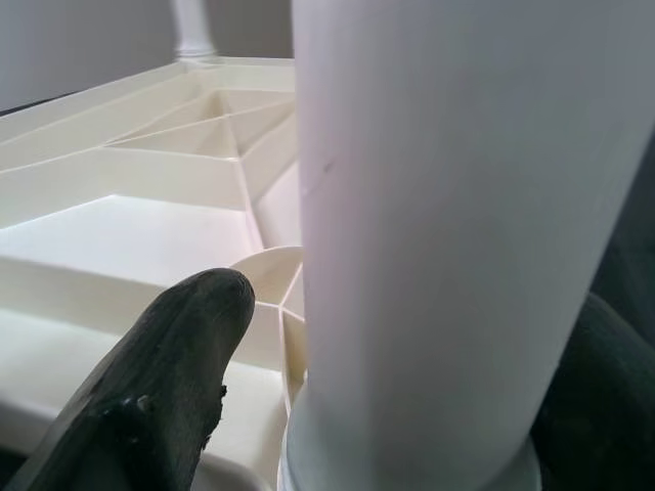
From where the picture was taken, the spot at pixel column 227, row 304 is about 8.6 cm away.
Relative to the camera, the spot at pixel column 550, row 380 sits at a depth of 6.2 cm.
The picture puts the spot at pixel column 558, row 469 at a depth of 6.4 cm.
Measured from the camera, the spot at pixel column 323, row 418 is 6.6 cm away.
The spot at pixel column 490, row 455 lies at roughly 6.1 cm from the camera.
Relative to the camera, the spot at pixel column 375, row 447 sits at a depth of 6.0 cm.
